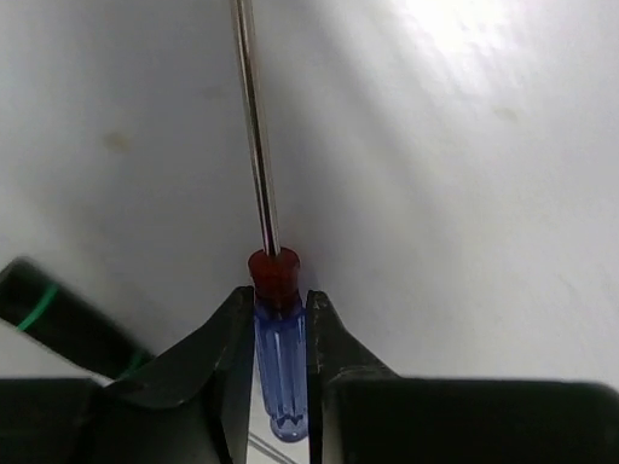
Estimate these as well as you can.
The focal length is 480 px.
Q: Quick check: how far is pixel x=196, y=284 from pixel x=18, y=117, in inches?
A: That's roughly 2.7 inches.
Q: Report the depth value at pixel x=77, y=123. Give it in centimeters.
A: I'd say 12.5 centimeters.
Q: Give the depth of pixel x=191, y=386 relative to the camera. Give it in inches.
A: Pixel x=191, y=386 sits about 2.9 inches away.
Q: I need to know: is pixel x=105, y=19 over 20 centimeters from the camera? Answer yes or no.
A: no
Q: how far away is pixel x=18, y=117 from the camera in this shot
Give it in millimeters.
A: About 124 millimeters from the camera.
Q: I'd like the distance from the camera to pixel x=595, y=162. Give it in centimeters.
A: 13.3 centimeters or so.
